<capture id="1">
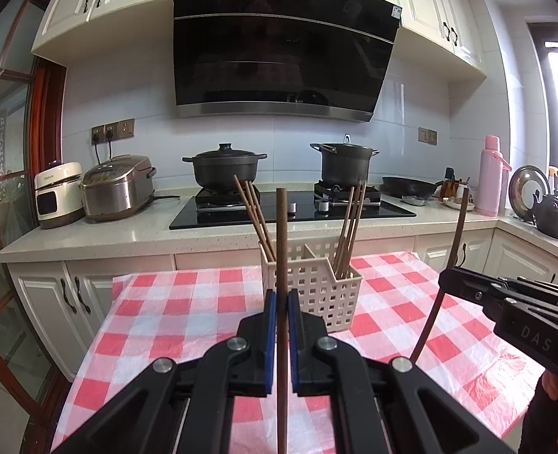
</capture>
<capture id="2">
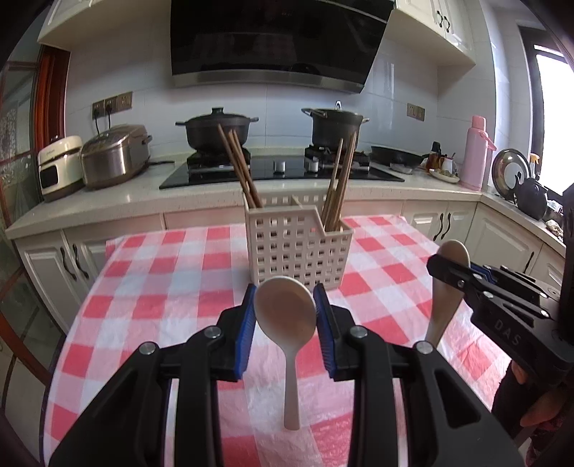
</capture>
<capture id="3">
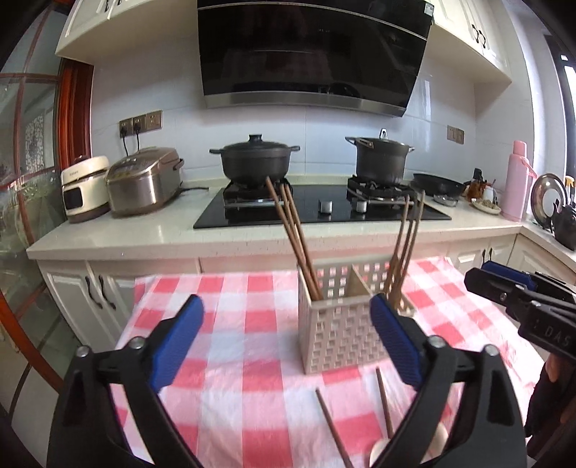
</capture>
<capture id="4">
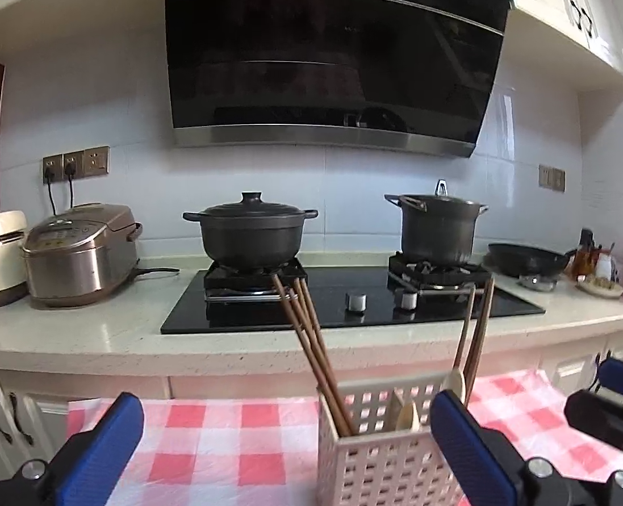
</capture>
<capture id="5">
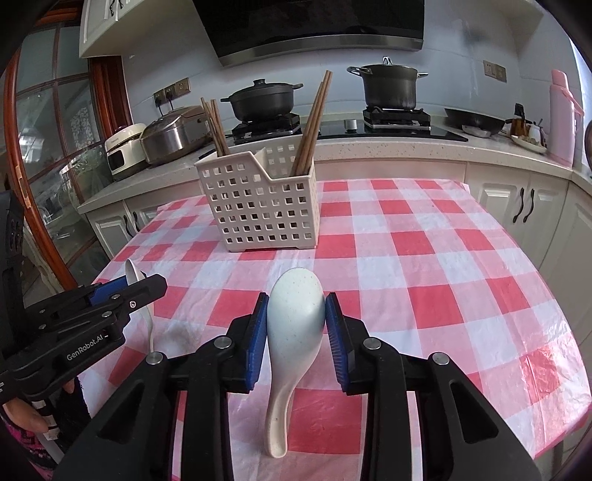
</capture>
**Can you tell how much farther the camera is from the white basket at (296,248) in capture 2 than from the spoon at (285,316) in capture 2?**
That's about 7.1in.

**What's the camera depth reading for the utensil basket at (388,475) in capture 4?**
It's about 9.4in away.

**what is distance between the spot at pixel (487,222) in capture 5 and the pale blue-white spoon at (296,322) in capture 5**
approx 16.0in

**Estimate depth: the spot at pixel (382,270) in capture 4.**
I'd estimate 38.9in.

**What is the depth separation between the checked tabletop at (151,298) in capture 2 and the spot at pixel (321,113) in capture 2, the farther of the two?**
By about 15.9in.

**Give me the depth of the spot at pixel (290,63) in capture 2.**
I'd say 29.3in.

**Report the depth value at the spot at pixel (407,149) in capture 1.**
The camera is 48.9in from the spot at pixel (407,149) in capture 1.

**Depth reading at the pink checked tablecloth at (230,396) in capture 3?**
Roughly 9.3in from the viewpoint.

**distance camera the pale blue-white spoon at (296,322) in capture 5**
The depth is 4.0in.

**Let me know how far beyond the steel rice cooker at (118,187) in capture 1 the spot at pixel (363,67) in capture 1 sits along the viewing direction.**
It's 6.7in deeper.

